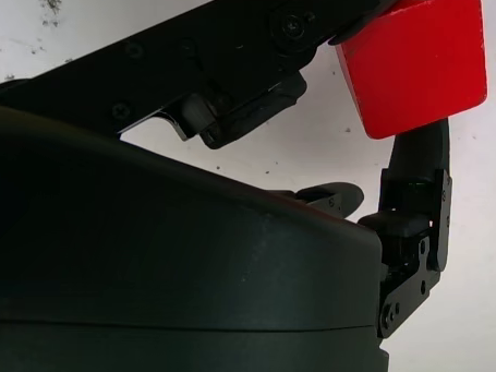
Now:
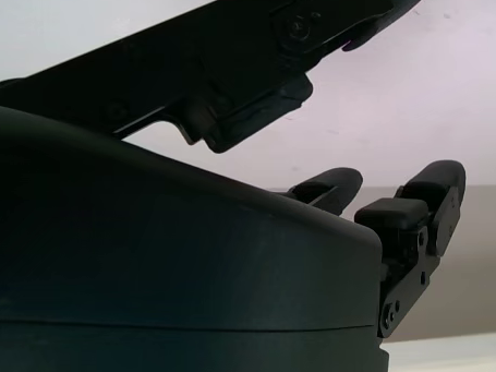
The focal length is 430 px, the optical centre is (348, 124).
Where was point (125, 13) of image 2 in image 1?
out of view
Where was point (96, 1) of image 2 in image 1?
out of view
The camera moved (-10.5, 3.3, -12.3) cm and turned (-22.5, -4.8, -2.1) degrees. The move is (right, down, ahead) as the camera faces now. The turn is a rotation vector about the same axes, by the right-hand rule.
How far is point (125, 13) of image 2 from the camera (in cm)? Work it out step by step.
Match in image 1: out of view, so can't triangulate
Estimated depth ~ 35.3 cm
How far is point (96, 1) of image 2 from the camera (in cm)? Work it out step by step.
Match in image 1: out of view, so can't triangulate
Estimated depth ~ 33.9 cm
